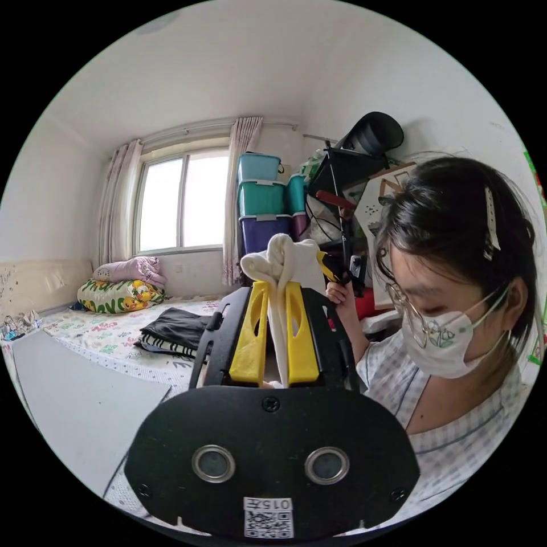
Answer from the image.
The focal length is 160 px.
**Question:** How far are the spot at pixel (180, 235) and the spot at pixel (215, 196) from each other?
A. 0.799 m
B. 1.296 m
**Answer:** A.

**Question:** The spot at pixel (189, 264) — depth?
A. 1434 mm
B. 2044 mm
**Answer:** B.

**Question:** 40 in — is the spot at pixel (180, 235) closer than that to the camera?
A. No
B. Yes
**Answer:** A.

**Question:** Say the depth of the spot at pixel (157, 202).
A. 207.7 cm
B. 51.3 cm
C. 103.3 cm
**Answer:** A.

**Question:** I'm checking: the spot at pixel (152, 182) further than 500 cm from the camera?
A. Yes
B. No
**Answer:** B.

